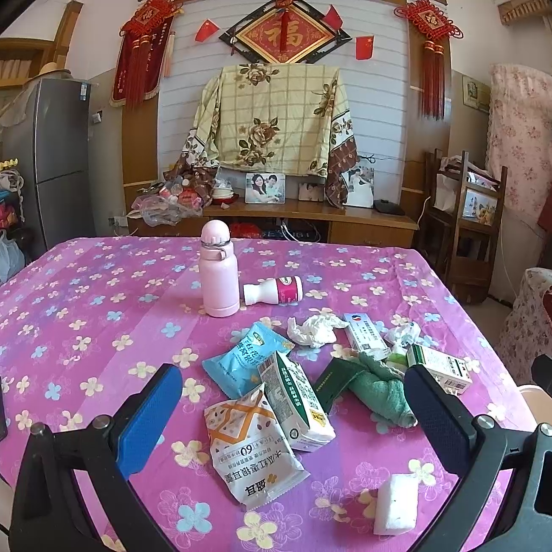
The pink bottle @ <217, 263> appears at a camera distance of 409 millimetres.
The small white bottle @ <276, 290> appears at a camera distance of 479 millimetres.
The blue packet appears at a camera distance of 316 millimetres.
The white snack bag @ <252, 457> appears at a camera distance of 215 millimetres.
